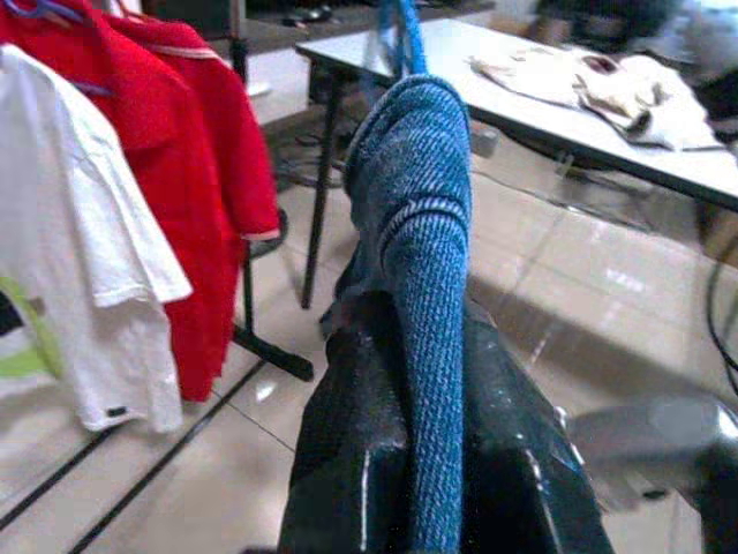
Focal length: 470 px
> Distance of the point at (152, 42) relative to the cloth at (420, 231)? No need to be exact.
61 centimeters.
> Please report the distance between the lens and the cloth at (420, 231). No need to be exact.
7 centimeters.
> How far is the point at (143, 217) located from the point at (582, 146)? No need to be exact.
63 centimeters.
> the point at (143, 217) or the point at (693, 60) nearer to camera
The point at (693, 60).
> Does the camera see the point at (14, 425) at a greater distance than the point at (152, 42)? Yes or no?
Yes.
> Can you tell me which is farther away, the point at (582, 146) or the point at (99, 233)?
The point at (582, 146).
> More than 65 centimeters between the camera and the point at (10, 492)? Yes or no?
Yes.
